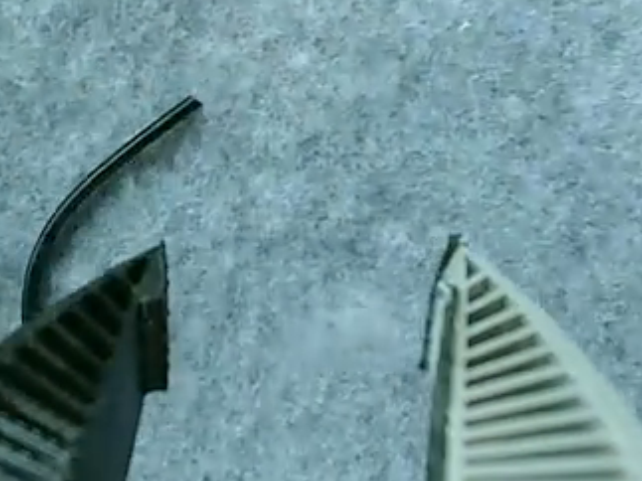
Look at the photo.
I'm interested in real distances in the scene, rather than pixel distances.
Q: What distance separates pixel (x=346, y=100) from pixel (x=388, y=114)?
A: around 10 millimetres
Q: What's the camera's distance to pixel (x=2, y=195)?
A: around 203 millimetres
Q: Judging from the image, how far is pixel (x=2, y=195) from pixel (x=183, y=295)?
A: around 48 millimetres
Q: Where along the depth axis is pixel (x=346, y=100), counting from the camera?
A: around 204 millimetres
Q: Pixel (x=388, y=114) is how far from the camera?
A: around 205 millimetres
Q: Work out how far pixel (x=217, y=50) is from the camera's viewpoint.
A: around 199 millimetres
Q: What is the depth value of pixel (x=183, y=295)?
A: around 210 millimetres
Q: Estimate how far from the lens pixel (x=259, y=112) is.
A: around 203 millimetres
